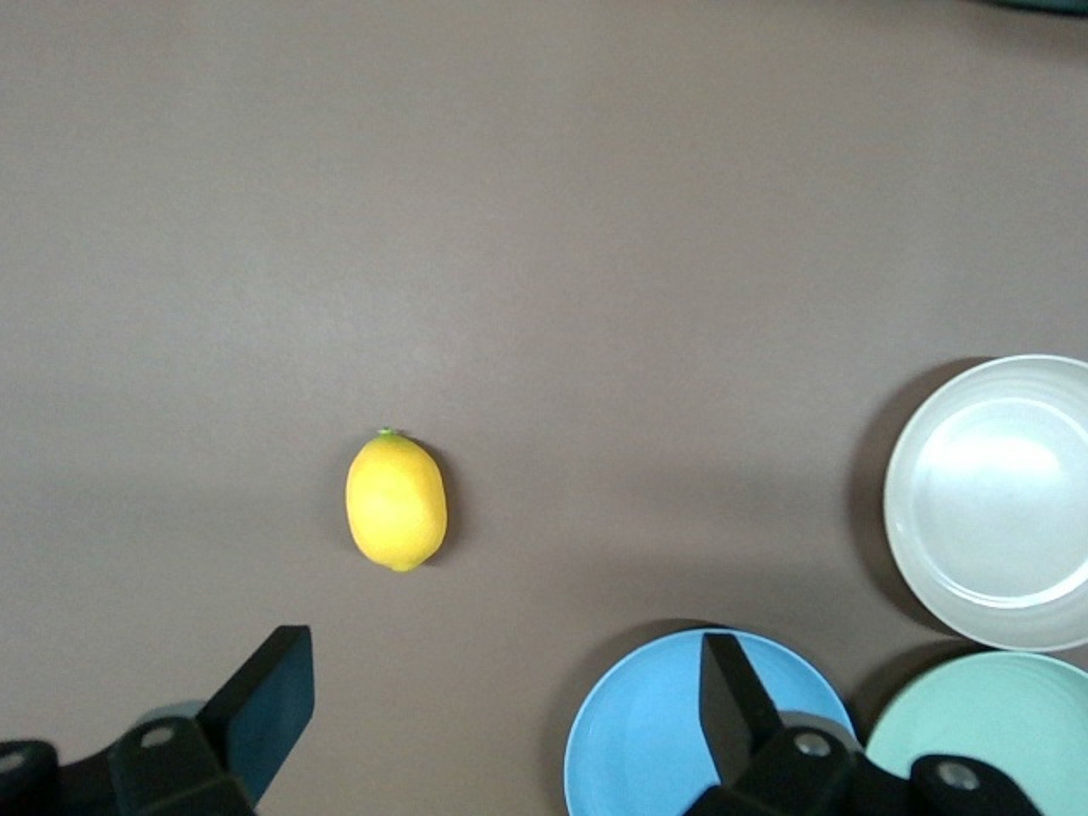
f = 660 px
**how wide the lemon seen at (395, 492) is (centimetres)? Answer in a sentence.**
The estimated width of the lemon seen at (395, 492) is 6.1 cm.

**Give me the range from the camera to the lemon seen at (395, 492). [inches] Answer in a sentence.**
The lemon seen at (395, 492) has a depth from the camera of 16.1 in.

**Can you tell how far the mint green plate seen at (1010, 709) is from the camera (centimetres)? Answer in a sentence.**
The mint green plate seen at (1010, 709) sits 45.1 cm from the camera.

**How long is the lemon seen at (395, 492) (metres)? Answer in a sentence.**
The longest measurement of the lemon seen at (395, 492) is around 0.089 m.

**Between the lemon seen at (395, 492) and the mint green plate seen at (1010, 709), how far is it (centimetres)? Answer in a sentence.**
The estimated distance from the lemon seen at (395, 492) to the mint green plate seen at (1010, 709) is 44.4 cm.

